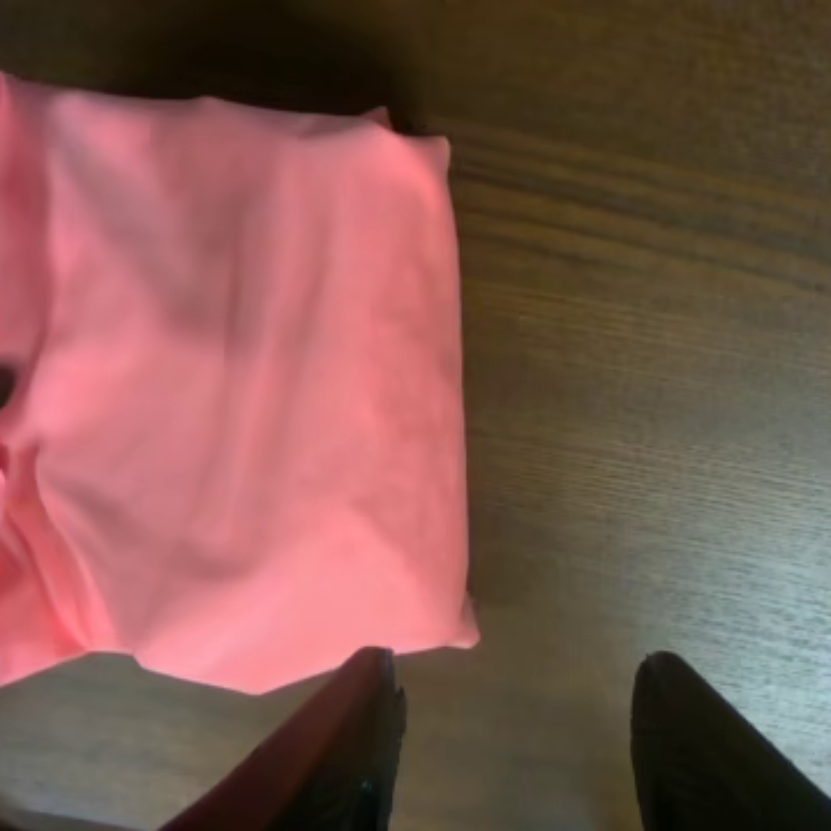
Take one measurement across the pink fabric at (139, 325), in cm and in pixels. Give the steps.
Actual span ≈ 16.9 cm
Endpoints: (127, 99), (158, 671)
Span in pixels = sqrt((158 - 127)^2 + (671 - 99)^2) = 573 px
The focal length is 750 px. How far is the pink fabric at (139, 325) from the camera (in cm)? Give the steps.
Depth = focal length * actual span / span in pixels = 750 * 16.9 / 573 = 22.1 cm
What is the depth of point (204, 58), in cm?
24.5
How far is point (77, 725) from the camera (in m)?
0.336
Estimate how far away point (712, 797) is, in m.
0.063
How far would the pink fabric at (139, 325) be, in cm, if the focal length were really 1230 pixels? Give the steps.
Depth = focal length * actual span / span in pixels = 1230 * 16.9 / 573 = 36.3 cm
